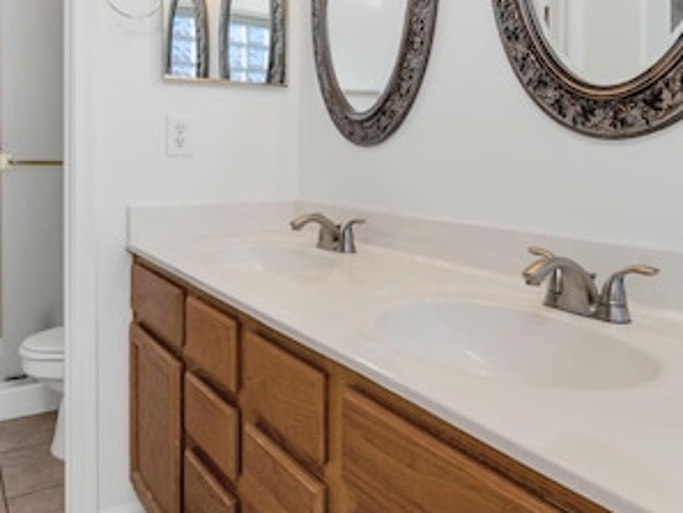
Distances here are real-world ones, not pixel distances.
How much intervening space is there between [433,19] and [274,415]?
0.93m

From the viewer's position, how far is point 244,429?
1144mm

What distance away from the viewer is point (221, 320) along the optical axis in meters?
1.18

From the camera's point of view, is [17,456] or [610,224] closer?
[610,224]

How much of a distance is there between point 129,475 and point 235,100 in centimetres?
111

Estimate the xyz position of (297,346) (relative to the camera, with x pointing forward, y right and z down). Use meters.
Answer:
(0.97, -0.07, 0.13)

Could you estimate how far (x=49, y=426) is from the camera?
2.45 metres

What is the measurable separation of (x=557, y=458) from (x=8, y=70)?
2762mm

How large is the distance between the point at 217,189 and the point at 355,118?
18.8 inches

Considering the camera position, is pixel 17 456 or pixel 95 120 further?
pixel 17 456

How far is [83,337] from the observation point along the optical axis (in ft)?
5.57

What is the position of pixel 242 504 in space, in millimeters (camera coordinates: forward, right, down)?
(1171, -182, 435)

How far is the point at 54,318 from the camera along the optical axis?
2840 mm

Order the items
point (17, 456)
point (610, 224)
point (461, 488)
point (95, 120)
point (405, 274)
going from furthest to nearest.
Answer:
point (17, 456), point (95, 120), point (405, 274), point (610, 224), point (461, 488)

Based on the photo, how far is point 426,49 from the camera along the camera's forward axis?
1402 millimetres

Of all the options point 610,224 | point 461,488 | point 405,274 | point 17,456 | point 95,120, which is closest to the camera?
point 461,488

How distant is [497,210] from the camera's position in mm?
1288

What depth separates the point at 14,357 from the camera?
2.73m

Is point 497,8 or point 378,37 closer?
point 497,8

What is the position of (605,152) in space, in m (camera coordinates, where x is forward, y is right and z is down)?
(1.08, 0.46, -0.19)

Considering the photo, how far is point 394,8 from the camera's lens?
1.49 m

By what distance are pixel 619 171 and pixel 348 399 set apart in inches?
24.0

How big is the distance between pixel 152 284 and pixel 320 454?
774mm
